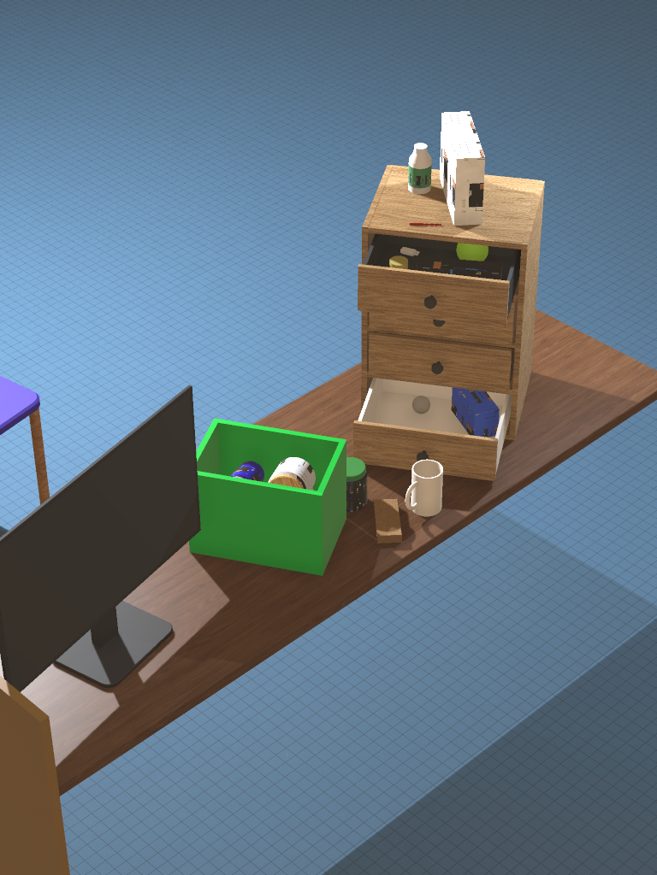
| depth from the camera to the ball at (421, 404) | 4.50 metres |
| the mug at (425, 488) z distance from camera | 4.20 metres |
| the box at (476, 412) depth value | 4.40 metres |
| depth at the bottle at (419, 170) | 4.29 metres |
